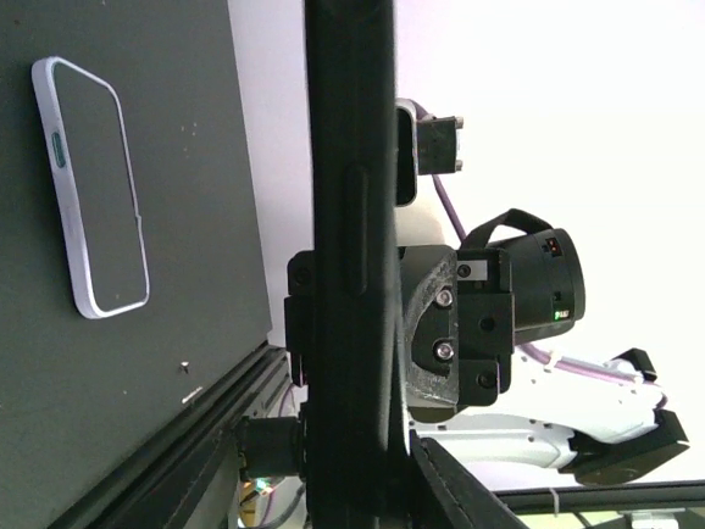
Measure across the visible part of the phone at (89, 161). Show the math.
Physical span ~ 15.0 cm
Edge pixels: (70, 63), (118, 312)
Span in pixels = sqrt((118 - 70)**2 + (312 - 63)**2) = 254 px
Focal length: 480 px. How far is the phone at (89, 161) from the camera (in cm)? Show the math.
Depth = focal length * physical span / span in pixels = 480 * 15.0 / 254 = 28.3 cm
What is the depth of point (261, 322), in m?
0.69
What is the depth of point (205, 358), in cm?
47.0
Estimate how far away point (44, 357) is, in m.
0.25
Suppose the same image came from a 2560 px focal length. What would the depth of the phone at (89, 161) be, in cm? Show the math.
Depth = focal length * physical span / span in pixels = 2560 * 15.0 / 254 = 151.2 cm
